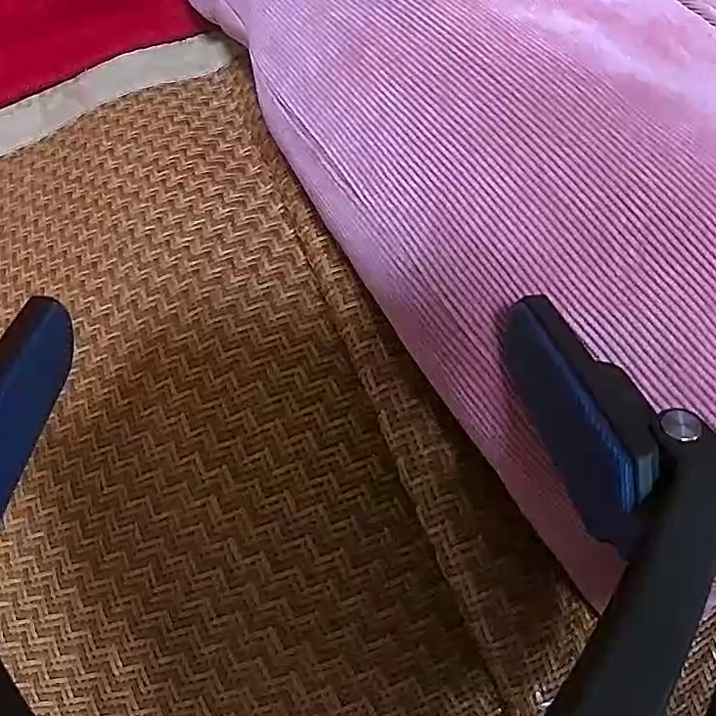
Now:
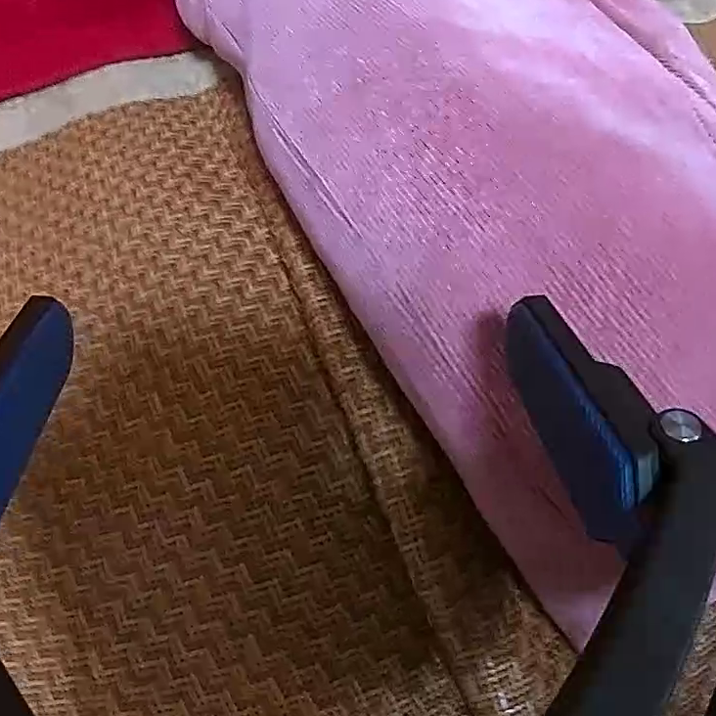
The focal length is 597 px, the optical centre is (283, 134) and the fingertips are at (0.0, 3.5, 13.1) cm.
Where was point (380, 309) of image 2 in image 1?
[390, 278]
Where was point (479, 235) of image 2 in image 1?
[488, 194]
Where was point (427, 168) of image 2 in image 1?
[431, 127]
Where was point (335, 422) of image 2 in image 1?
[356, 398]
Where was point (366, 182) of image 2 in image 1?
[368, 146]
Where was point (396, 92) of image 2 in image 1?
[396, 50]
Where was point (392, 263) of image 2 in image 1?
[399, 230]
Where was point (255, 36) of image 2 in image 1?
[254, 7]
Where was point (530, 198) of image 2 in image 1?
[542, 152]
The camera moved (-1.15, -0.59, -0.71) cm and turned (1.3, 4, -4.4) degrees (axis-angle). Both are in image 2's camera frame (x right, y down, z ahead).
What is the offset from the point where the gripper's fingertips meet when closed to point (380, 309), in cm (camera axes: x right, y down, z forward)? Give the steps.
Match in image 1: (390, 278)
Lens distortion: small
Without the rotation = (390, 278) rotated by (-1.3, -4, 4.4) degrees = (336, 297)
Shift in x = 336 - 380 = -44 px
Pixels from centre = 336 - 283 = 53 px
Depth = (focal length * move right - pixels from centre * move ahead) / shift = (597 * (-1.15) - 53 * (-0.71)) / (-44) = (-686.55 - (-37.63)) / (-44) = -648.92 / (-44) = 14.7 cm
Right of the camera ≈ 2.5 cm
Down from the camera ≈ 4.5 cm
Offset = (right, down, depth) - fingertips = (2.5, 4.5, 14.7) - (0.0, 3.5, 13.1) = (2.5, 1.0, 1.6) cm
Between the fingers? maybe
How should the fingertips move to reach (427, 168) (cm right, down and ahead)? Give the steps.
Match in image 1: (431, 127)
Lens distortion: small
Without the rotation = (431, 127) rotated by (-1.3, -4, 4.4) degrees = (387, 150)
Shift in x = 387 - 427 = -40 px
Pixels from centre = 387 - 283 = 104 px
Depth = (focal length * move right - pixels from centre * move ahead) / shift = (597 * (-1.15) - 104 * (-0.71)) / (-40) = (-686.55 - (-73.84)) / (-40) = -612.71 / (-40) = 15.3 cm
Right of the camera = (x - centre x) * depth / focal length = (427 - 283) * 15.3 / 597 = 3.7 cm
Down from the camera = (y - centre y) * depth / focal length = (168 - 134) * 15.3 / 597 = 0.9 cm
Offset = (right, down, depth) - fingertips = (3.7, 0.9, 15.3) - (0.0, 3.5, 13.1) = (3.7, -2.6, 2.2) cm
Between the fingers? no
